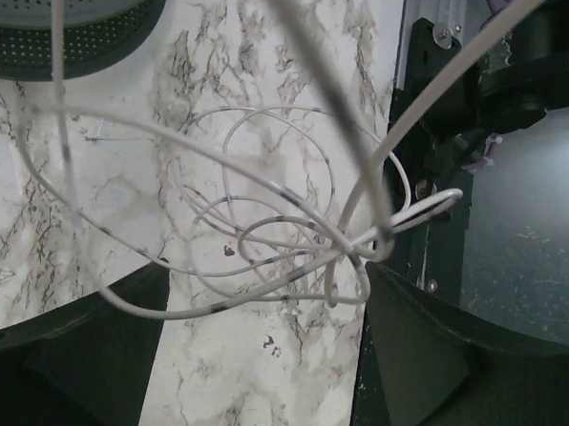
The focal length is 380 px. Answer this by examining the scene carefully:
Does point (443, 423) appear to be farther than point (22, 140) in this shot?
No

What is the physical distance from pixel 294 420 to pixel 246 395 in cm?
5.1

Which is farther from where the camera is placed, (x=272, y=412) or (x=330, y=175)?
(x=330, y=175)

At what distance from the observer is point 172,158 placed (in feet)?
0.895

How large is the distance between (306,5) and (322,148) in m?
0.133

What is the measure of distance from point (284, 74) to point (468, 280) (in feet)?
0.970

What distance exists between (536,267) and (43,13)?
558 millimetres

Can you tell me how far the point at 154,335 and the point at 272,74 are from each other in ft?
0.828

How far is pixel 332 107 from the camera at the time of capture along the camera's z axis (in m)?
0.347

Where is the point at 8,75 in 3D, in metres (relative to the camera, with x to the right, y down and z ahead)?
(-0.167, -0.083, 0.226)

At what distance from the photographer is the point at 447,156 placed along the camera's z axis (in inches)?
15.86

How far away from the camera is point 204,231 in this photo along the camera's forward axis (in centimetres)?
27.9

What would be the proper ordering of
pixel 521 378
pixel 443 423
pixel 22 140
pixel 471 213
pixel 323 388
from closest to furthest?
pixel 521 378 → pixel 443 423 → pixel 22 140 → pixel 323 388 → pixel 471 213

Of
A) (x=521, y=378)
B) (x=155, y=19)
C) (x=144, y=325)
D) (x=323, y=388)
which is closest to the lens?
(x=521, y=378)

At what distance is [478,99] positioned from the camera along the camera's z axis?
0.996 feet

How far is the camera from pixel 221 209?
0.286 meters

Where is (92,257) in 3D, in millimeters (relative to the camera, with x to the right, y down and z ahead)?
(-126, 29, 242)

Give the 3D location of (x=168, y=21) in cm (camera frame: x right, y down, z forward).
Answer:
(-8.7, -14.4, 28.1)

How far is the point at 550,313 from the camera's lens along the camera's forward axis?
484 millimetres

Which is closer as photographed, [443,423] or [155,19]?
[443,423]

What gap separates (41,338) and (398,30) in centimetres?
42.7

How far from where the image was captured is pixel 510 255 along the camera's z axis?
17.85 inches

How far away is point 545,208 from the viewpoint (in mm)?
502
